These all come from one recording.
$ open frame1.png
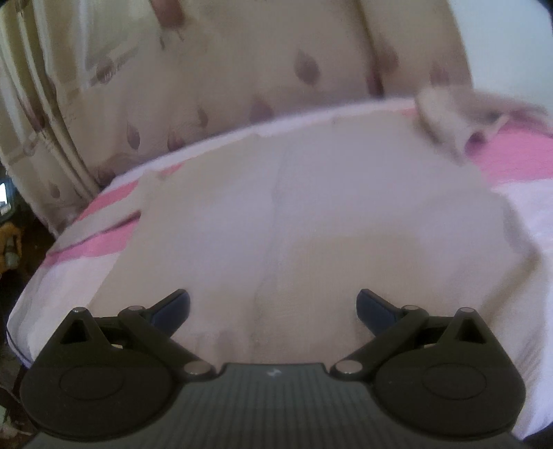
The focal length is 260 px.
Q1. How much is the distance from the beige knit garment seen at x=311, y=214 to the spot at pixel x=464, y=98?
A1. around 31.8 centimetres

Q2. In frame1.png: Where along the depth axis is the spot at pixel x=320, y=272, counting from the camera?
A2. around 19.6 centimetres

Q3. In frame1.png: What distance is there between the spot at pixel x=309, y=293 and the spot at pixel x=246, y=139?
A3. around 38.0 centimetres

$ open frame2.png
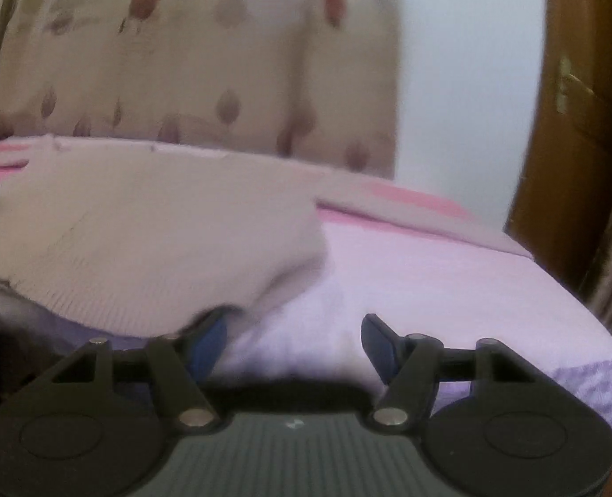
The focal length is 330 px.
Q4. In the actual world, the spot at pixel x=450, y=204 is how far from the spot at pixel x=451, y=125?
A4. around 23.0 centimetres

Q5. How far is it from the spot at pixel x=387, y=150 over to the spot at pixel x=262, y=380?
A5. around 68.2 centimetres

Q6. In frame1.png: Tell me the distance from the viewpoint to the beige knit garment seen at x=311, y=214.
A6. around 25.2 centimetres

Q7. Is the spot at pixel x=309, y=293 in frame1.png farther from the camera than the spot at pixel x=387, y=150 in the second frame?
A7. no

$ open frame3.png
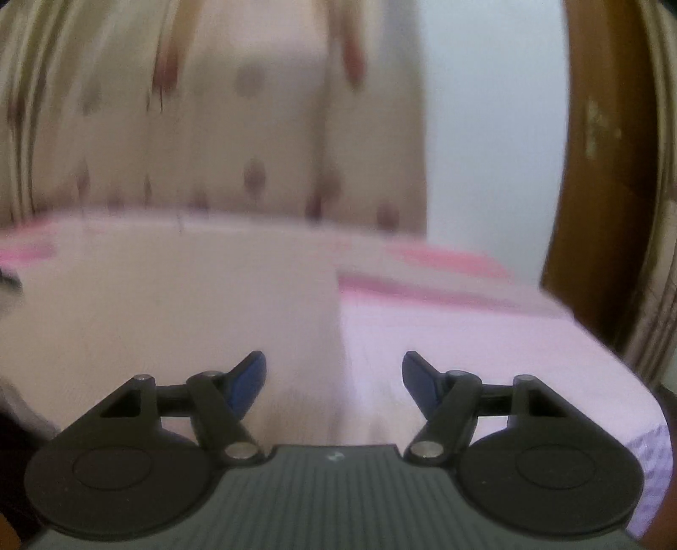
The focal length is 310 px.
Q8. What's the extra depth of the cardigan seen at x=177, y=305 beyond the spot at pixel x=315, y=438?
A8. around 10.6 centimetres

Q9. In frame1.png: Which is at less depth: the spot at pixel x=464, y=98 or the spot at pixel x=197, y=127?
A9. the spot at pixel x=464, y=98

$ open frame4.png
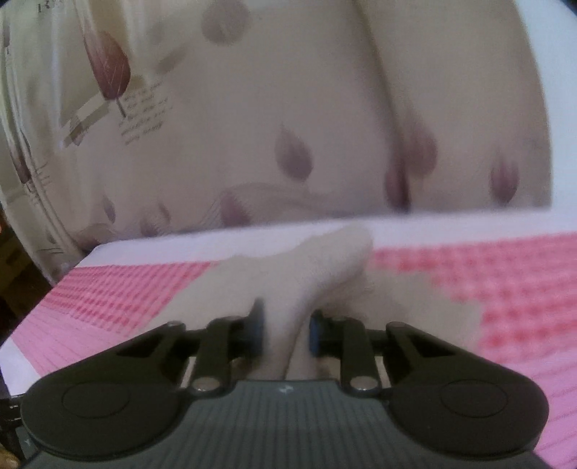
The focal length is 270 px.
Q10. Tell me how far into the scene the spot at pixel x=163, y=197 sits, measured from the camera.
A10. around 47.6 centimetres

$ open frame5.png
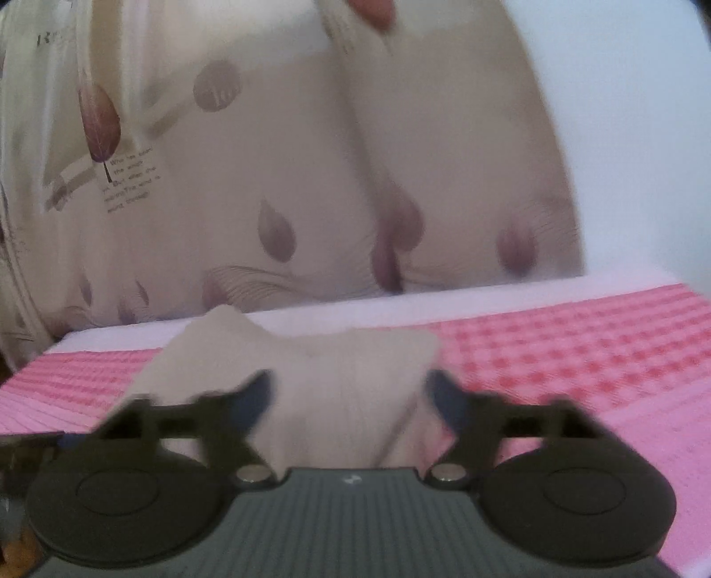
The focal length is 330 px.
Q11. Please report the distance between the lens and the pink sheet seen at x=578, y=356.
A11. around 22.7 centimetres

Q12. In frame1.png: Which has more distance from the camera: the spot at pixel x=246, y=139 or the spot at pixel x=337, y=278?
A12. the spot at pixel x=246, y=139

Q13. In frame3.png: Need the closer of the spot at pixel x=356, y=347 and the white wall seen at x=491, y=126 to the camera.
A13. the spot at pixel x=356, y=347

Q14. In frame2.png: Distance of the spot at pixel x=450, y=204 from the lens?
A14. around 67.0 centimetres

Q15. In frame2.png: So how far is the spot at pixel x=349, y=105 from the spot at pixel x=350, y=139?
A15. around 8.0 centimetres

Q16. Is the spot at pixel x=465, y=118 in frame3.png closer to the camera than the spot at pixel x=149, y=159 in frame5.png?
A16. no

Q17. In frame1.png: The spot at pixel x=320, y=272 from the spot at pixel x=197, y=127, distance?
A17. around 54.4 centimetres

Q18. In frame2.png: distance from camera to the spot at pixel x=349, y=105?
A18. around 68.7 centimetres

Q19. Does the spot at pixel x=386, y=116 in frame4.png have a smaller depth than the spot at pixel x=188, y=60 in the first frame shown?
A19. yes

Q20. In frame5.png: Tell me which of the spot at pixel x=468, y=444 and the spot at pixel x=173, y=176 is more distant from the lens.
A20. the spot at pixel x=173, y=176

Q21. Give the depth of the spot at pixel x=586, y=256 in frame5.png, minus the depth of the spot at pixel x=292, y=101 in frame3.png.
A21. -24.0 centimetres

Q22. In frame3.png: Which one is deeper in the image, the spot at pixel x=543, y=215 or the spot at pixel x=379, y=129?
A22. the spot at pixel x=543, y=215

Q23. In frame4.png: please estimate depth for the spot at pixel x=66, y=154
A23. around 48.3 centimetres

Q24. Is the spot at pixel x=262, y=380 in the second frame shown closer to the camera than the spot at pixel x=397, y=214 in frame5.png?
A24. yes

